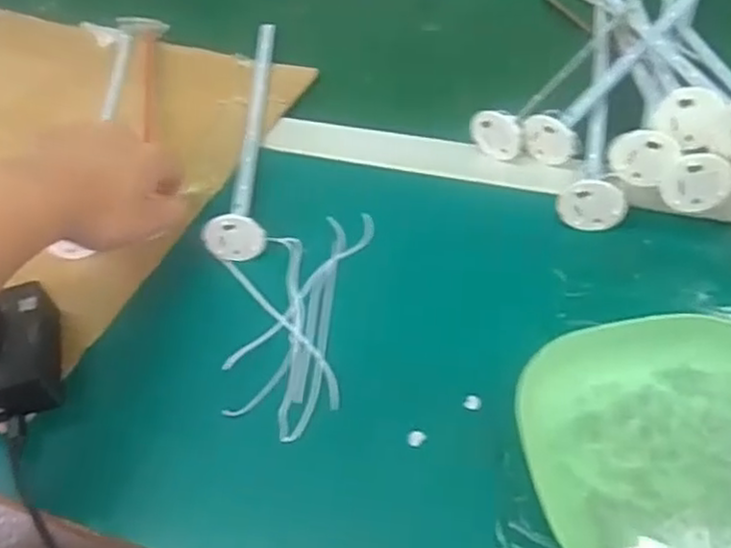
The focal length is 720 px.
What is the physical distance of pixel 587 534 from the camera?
13.65 inches

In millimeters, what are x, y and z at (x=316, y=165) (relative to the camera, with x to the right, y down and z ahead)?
(-37, -82, 534)

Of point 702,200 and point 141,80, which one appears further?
point 141,80

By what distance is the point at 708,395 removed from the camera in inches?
15.52

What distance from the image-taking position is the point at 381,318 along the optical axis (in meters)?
0.446

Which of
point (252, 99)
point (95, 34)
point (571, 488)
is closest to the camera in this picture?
point (571, 488)

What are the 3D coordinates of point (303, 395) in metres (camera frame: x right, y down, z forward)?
(-0.036, 0.070, 0.416)

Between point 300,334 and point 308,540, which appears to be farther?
point 300,334

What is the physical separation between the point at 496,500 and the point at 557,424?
0.050 m

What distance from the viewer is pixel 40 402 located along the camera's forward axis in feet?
1.394

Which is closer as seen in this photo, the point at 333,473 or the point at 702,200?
the point at 333,473

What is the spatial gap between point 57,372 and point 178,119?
233 millimetres

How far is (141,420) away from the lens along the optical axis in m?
0.421

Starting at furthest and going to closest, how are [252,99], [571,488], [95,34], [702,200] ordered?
[95,34] > [252,99] > [702,200] > [571,488]

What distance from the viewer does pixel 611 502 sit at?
1.174ft

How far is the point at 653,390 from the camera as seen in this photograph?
1.286 ft

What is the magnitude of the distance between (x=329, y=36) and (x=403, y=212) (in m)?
0.264

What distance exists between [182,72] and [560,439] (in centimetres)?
44.6

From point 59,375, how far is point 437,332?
9.18 inches

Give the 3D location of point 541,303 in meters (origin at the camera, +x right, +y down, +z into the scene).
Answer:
(0.106, 0.017, 0.445)

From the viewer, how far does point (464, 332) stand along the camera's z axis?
1.434 feet

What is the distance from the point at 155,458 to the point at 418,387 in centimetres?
15.4

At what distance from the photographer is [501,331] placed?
17.12 inches
